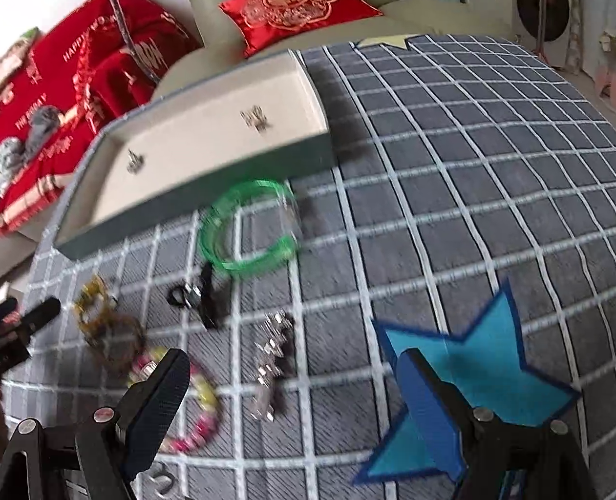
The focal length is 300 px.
Prompt: Report the depth value at the spot at pixel x=465, y=229.
Response: about 17.2 cm

Prompt: Measure the spot at pixel x=51, y=233 to the spot at pixel x=465, y=229, straight line.
Response: about 46.5 cm

Prompt: What is the depth value of the spot at pixel x=457, y=273?
Response: about 15.9 cm

Prompt: Checking: how far is the spot at pixel x=64, y=225 from my camera right now?
Response: about 24.7 cm

Prompt: From the camera's point of view, is the spot at pixel x=318, y=225 or the spot at pixel x=403, y=385 farther away?
Response: the spot at pixel x=318, y=225

Prompt: Check if the spot at pixel x=375, y=355 is closer to camera than the spot at pixel x=51, y=233. Return a boolean.
Response: true

